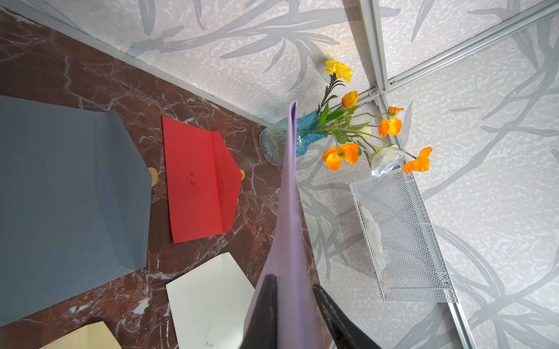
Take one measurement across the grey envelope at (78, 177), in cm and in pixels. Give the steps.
Actual span ≈ 22.2 cm
Opposite edges: (78, 108), (78, 294)
Span in pixels = 294 - 108 = 186 px
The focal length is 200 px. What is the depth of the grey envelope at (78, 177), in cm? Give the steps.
Depth = focal length * actual span / span in pixels = 200 * 22.2 / 186 = 23.9 cm
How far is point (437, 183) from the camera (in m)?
0.620
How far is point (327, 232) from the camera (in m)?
0.793
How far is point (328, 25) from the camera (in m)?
0.434
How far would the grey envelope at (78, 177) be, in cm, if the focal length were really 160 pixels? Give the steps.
Depth = focal length * actual span / span in pixels = 160 * 22.2 / 186 = 19.1 cm
